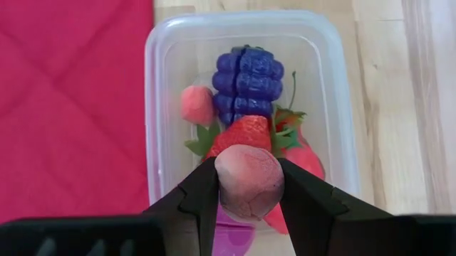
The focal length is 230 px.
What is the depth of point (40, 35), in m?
0.179
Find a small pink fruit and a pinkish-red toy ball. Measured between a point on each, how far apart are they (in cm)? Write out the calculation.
Small pink fruit: at (197, 104), depth ≈ 16.0 cm
Pinkish-red toy ball: at (249, 180), depth ≈ 8.5 cm
Gap in the image plane ≈ 4.7 cm
Depth gap = 16.0 - 8.5 = 7.5 cm
Total distance = √(gap in the image plane² + depth gap²) = √(4.7² + 7.5²) = 8.9 cm
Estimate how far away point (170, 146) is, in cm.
18.0
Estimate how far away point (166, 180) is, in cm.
17.8
